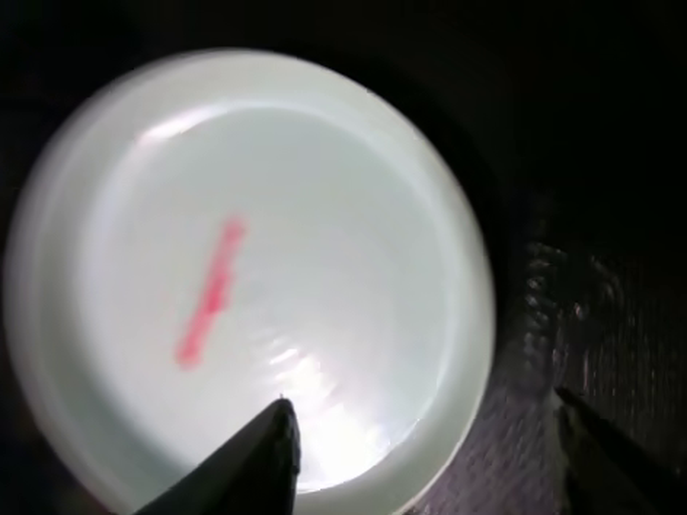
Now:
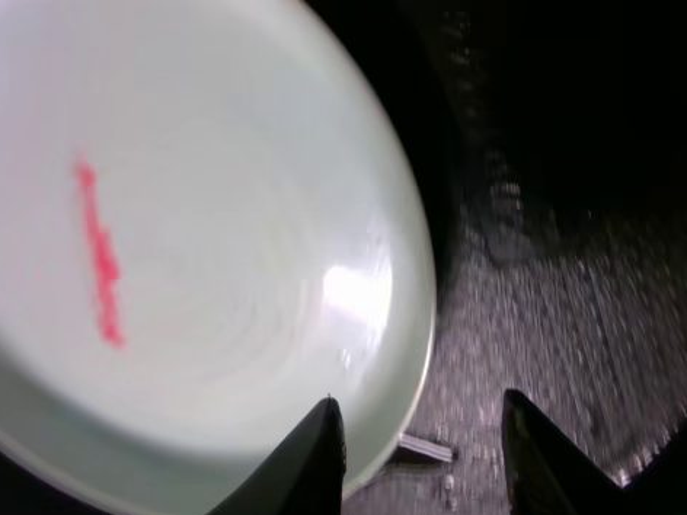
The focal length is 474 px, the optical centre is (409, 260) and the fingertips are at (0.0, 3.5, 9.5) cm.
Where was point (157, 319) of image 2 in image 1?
[233, 354]
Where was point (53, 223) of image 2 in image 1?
[186, 255]
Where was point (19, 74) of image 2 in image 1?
[221, 151]
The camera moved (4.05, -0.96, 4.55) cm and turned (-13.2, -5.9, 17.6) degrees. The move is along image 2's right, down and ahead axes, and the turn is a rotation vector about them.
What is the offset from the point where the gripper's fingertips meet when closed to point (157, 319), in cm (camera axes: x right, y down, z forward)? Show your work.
In image 1: (233, 354)
Lens distortion: small
Corrected for the turn = (233, 354) rotated by (13.2, 5.9, -17.6) degrees = (308, 283)
Shift in x = 308 - 157 = 151 px
Pixels from centre = 308 - 409 = -101 px
Depth = (focal length * move right - pixels from centre * move ahead) / shift = (474 * 4.05 - (-101) * 4.55) / 151 = (1919.7 - (-459.55)) / 151 = 2379.25 / 151 = 15.8 cm
Right of the camera = (x - centre x) * depth / focal length = (157 - 409) * 15.8 / 474 = -8.4 cm
Down from the camera = (y - centre y) * depth / focal length = (319 - 260) * 15.8 / 474 = 2.0 cm
From the fingertips = (right, down, depth) - fingertips = (-8.4, 2.0, 15.8) - (0.0, 3.5, 9.5) = (-8.4, -1.5, 6.3) cm
Between the fingers? no
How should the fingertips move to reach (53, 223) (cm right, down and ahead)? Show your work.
In image 1: (186, 255)
Lens distortion: small
Corrected for the turn = (186, 255) rotated by (13.2, 5.9, -17.6) degrees = (232, 207)
Shift in x = 232 - 53 = 179 px
Pixels from centre = 232 - 409 = -177 px
Depth = (focal length * move right - pixels from centre * move ahead) / shift = (474 * 4.05 - (-177) * 4.55) / 179 = (1919.7 - (-805.35)) / 179 = 2725.05 / 179 = 15.2 cm
Right of the camera: about -11.6 cm
Down from the camera: about -1.2 cm
From the fingertips = (right, down, depth) - fingertips = (-11.6, -1.2, 15.2) - (0.0, 3.5, 9.5) = (-11.6, -4.7, 5.7) cm
Between the fingers? no
